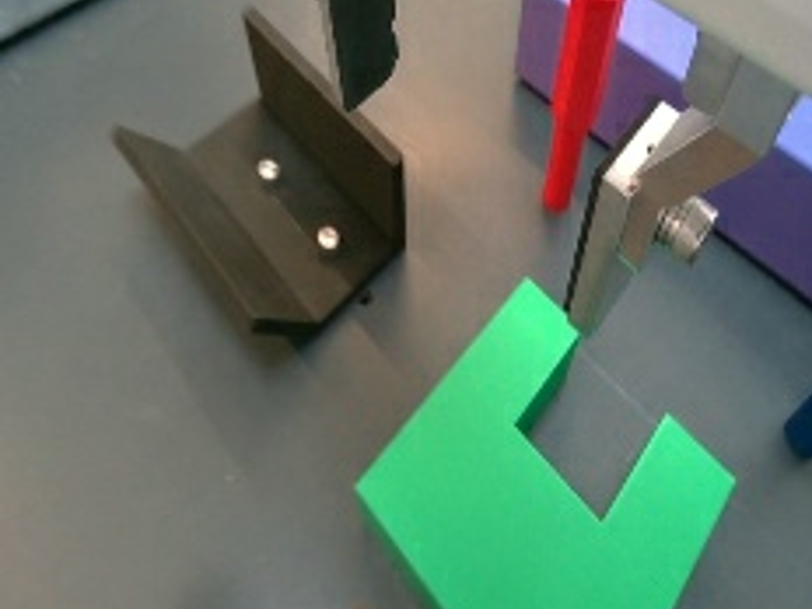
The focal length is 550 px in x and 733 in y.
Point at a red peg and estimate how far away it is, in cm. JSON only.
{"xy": [579, 92], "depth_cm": 24.3}
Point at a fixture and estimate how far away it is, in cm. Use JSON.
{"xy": [264, 197], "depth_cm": 28.8}
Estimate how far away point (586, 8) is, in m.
0.218
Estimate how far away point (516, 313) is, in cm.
23.1
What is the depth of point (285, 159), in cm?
30.0
